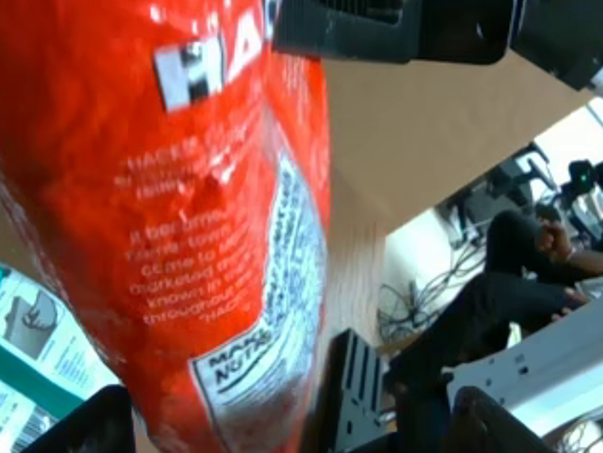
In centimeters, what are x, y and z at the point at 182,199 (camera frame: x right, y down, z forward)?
(-1.4, -0.3, 7.0)

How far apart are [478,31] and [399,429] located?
15.98 inches

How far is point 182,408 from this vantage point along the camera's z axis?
8.9 centimetres

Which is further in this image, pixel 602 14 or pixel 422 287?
pixel 422 287

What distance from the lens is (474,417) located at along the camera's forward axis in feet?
0.278

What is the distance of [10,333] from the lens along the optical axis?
1.338 feet

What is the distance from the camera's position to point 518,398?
44.1cm

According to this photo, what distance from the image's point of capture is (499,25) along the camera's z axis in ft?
0.541

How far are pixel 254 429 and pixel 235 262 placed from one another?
0.033 m

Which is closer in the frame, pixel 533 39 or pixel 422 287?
pixel 533 39

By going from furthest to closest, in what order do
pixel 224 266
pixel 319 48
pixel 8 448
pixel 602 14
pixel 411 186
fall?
pixel 411 186 → pixel 8 448 → pixel 602 14 → pixel 319 48 → pixel 224 266

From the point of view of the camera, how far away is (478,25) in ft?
0.543

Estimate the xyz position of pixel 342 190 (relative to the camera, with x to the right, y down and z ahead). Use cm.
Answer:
(6.6, -5.9, 100.8)

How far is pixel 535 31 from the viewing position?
0.784 ft

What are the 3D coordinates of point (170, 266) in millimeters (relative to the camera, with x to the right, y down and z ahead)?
(-16, 5, 75)

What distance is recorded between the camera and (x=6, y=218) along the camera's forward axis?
1.544 ft

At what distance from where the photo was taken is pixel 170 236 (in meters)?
0.073

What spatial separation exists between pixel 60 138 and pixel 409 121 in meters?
0.950

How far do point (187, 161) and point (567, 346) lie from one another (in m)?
0.422

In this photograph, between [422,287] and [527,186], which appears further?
[527,186]

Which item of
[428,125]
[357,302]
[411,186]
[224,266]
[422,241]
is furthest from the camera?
[422,241]

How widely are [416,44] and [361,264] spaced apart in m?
0.746

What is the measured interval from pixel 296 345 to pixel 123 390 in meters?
0.028
